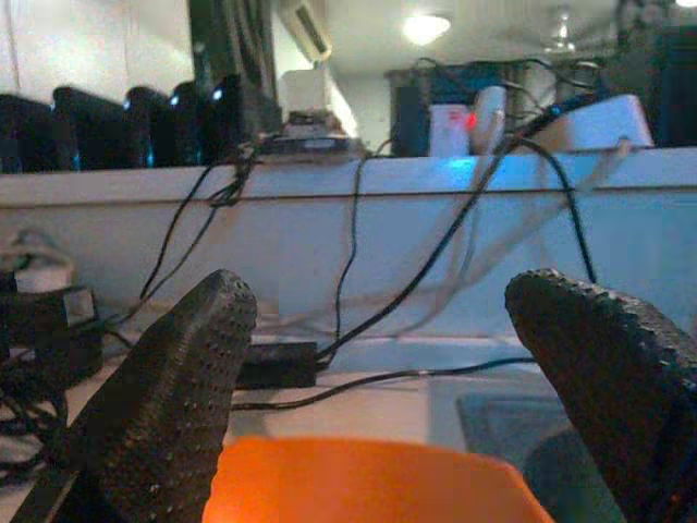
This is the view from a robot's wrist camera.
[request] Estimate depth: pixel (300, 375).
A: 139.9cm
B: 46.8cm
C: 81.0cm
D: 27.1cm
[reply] B
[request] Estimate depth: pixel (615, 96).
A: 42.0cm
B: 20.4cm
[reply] A
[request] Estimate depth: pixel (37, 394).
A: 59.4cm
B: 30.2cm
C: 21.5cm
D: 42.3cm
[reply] D
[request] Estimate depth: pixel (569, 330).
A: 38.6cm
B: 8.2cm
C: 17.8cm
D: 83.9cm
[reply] B
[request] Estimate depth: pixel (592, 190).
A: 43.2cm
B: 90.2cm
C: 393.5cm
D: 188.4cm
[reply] A
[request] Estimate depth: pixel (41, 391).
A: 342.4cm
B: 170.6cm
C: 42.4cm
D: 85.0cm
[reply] C
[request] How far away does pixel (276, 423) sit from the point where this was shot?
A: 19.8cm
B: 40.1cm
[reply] B
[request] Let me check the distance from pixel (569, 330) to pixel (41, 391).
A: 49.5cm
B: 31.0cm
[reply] A
